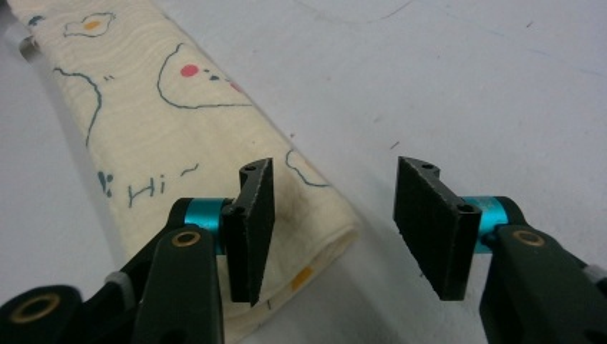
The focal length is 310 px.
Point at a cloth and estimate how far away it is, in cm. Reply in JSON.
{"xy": [173, 126], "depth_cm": 12.9}
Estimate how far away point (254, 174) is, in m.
0.09
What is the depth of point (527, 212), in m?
0.10
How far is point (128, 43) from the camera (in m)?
0.17
